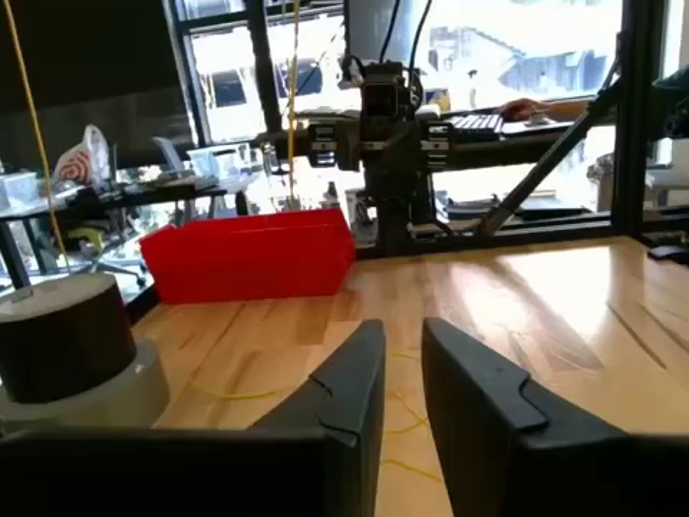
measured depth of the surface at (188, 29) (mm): 3330
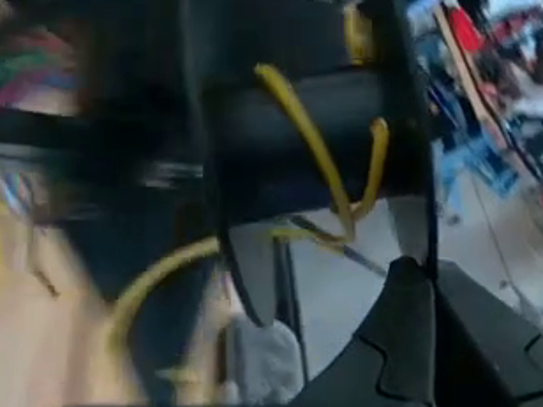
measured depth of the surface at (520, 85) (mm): 3197
